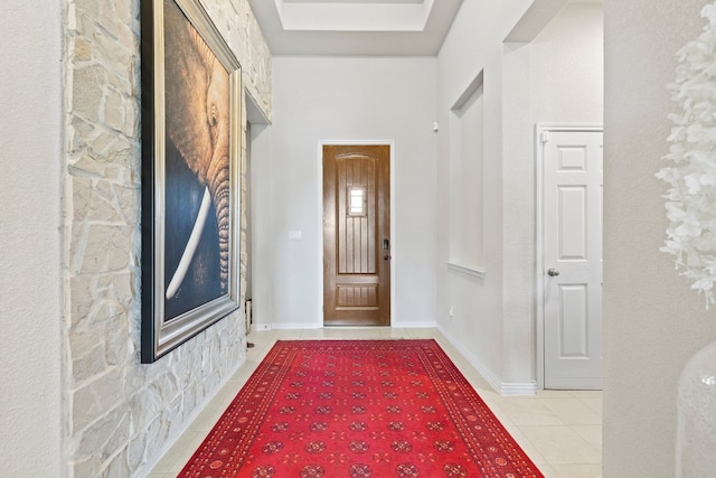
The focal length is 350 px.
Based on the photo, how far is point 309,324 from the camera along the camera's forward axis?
171 inches

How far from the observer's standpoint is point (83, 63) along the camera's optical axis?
1273 mm

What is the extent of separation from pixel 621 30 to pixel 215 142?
224 centimetres

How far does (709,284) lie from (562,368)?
95.4 inches

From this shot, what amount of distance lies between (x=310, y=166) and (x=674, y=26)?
3608 mm

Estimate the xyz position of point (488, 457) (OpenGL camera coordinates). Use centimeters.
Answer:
(67, -113, -180)

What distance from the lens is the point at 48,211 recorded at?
1.18 m

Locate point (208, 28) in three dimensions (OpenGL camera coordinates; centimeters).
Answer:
(-95, 134, -223)

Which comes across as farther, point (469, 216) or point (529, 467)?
point (469, 216)

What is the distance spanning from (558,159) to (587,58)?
80cm

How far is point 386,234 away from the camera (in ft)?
14.5

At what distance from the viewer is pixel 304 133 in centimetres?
435

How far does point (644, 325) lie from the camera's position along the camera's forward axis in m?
1.23

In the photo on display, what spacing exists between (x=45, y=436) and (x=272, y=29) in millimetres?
3934

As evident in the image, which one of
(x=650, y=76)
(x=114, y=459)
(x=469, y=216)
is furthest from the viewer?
(x=469, y=216)

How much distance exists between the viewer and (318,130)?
4.35 metres

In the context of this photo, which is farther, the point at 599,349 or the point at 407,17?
the point at 407,17

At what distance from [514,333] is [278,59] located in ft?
13.2

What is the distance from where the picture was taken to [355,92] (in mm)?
4363

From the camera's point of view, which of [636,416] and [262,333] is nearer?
[636,416]

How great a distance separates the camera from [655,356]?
3.91 feet

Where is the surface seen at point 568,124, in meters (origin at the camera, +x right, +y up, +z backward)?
(1.58, 0.86, -2.62)

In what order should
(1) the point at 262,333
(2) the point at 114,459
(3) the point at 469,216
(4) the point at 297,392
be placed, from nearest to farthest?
(2) the point at 114,459
(4) the point at 297,392
(3) the point at 469,216
(1) the point at 262,333
